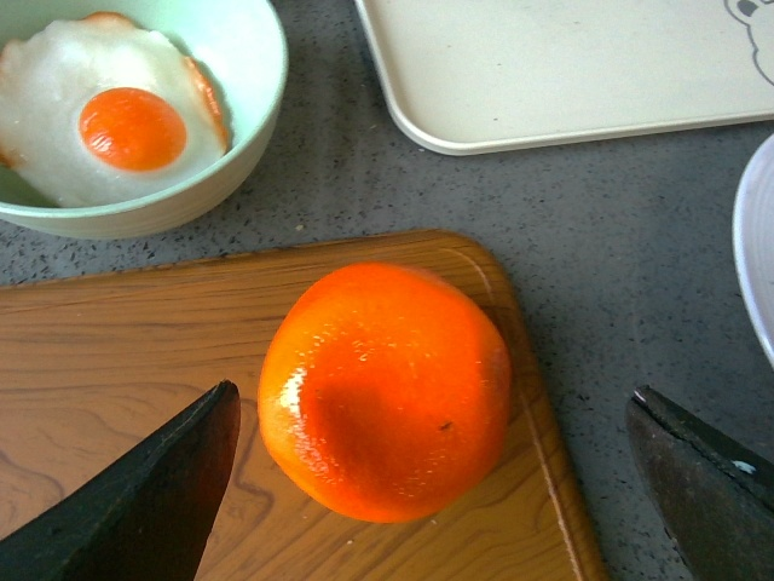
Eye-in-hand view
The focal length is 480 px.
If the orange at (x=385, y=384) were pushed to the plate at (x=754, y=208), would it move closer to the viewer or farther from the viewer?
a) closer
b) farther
b

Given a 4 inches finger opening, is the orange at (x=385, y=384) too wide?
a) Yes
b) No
b

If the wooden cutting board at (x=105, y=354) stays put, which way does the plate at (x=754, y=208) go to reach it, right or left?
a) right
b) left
b

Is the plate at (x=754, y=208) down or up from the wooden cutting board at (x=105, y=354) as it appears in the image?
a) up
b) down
a

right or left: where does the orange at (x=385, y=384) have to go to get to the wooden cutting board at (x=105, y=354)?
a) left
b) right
a

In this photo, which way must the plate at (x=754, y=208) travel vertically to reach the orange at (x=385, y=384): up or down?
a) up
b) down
b

